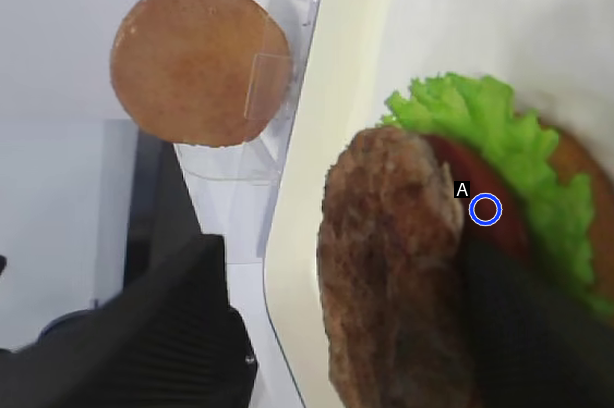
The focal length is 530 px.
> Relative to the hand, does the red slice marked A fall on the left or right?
right
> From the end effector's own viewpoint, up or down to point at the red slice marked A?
up
